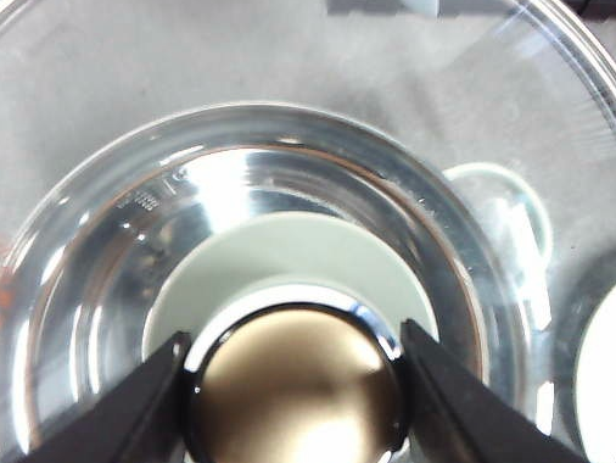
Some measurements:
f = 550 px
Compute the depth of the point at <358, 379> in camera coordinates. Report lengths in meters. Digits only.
0.098
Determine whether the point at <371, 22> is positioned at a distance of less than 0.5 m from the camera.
yes
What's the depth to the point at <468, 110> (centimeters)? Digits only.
42.4
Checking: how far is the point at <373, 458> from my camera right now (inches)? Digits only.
3.8
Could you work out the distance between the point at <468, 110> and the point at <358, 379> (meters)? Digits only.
0.365
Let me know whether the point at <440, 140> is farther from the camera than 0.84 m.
no
